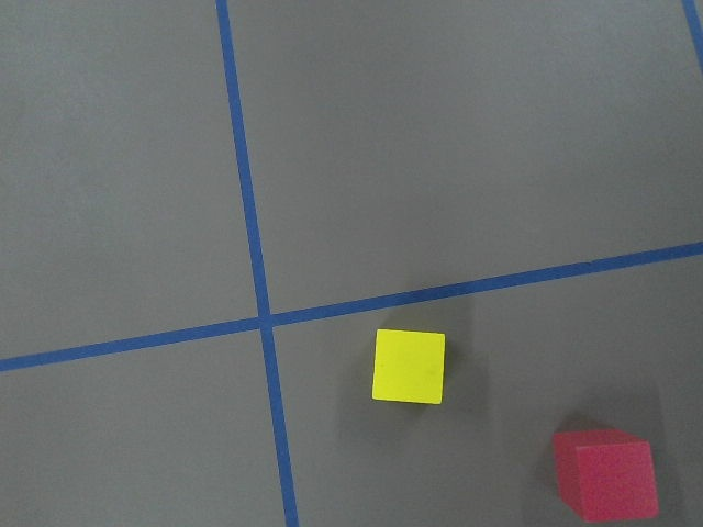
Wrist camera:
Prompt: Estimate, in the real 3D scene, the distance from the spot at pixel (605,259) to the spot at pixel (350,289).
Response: 207 millimetres

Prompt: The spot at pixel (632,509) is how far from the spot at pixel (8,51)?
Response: 629 millimetres

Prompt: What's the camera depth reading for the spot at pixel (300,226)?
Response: 428 millimetres

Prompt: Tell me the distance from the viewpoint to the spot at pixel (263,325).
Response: 419 millimetres

